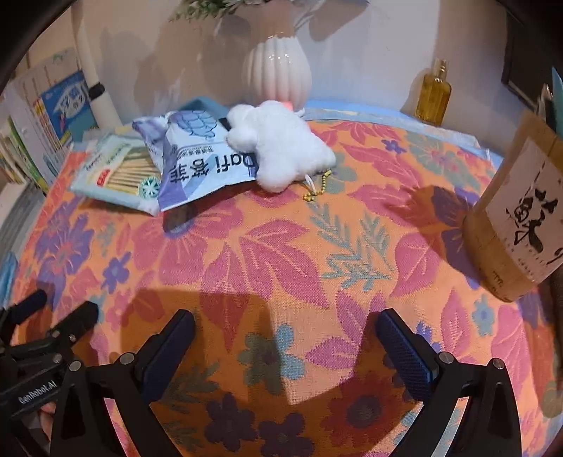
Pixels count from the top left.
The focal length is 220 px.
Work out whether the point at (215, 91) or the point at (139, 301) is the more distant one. the point at (215, 91)
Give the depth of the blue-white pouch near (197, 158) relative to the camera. 0.132 m
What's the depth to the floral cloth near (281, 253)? 0.135 m
